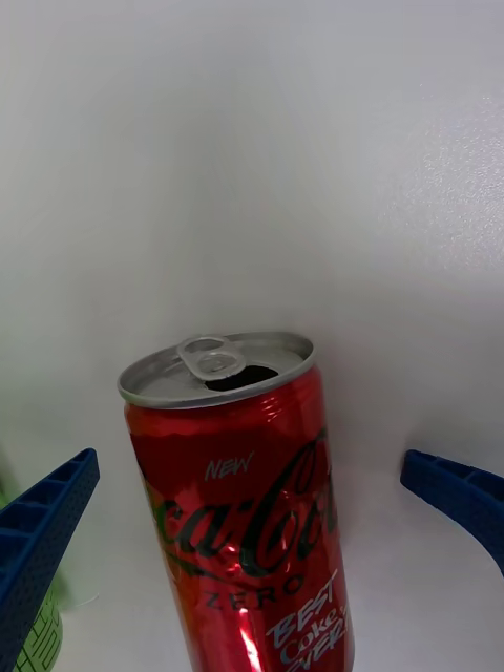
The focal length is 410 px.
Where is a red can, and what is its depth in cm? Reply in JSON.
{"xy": [235, 463], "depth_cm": 8.9}
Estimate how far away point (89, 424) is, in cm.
16.1
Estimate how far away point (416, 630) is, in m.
0.152
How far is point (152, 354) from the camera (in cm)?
14.4
